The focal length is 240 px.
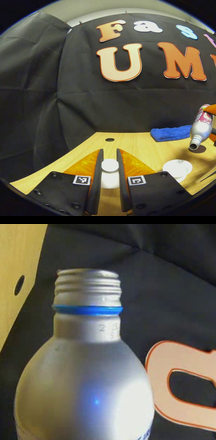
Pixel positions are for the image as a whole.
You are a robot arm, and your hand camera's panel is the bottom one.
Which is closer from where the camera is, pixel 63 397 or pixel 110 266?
pixel 63 397

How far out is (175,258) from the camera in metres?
0.746

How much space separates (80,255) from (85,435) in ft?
2.122

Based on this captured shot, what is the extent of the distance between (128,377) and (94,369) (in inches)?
0.52

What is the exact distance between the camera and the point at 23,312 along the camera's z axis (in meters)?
0.547

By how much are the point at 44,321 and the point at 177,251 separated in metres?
0.520

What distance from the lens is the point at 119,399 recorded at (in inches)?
2.95

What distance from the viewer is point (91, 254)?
2.131 ft

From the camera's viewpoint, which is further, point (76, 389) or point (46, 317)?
point (46, 317)

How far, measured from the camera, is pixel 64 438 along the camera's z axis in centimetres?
6.7

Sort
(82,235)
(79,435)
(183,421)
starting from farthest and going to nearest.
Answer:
(82,235)
(183,421)
(79,435)

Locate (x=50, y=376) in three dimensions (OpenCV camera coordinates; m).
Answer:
(-0.020, 0.017, 0.077)

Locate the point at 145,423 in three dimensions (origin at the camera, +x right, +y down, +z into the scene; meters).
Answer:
(0.015, 0.038, 0.080)

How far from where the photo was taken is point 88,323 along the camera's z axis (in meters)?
0.082

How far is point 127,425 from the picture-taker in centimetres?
7.3

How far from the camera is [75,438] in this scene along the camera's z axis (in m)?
0.067

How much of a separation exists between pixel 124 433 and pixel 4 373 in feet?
1.507

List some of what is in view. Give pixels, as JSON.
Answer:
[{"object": "water bottle", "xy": [84, 405]}]
